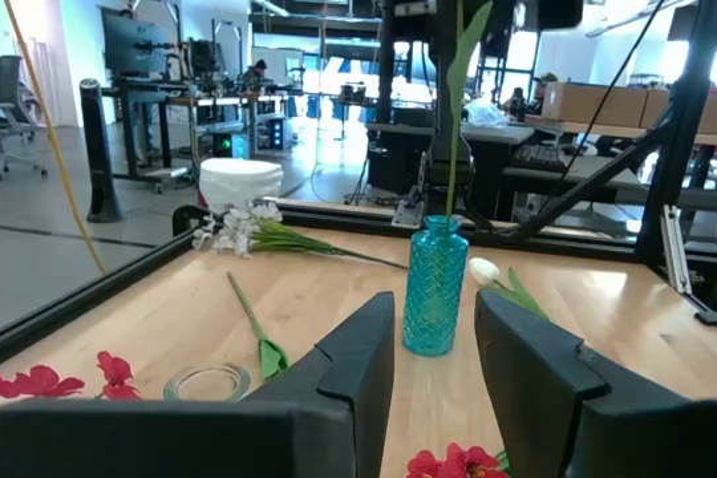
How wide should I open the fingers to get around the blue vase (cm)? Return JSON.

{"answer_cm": 4.9}

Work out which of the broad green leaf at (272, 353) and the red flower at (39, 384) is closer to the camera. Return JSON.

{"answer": "red flower"}

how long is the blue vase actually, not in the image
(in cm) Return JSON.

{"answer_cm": 13.5}

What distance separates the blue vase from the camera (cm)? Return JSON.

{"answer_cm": 39.1}

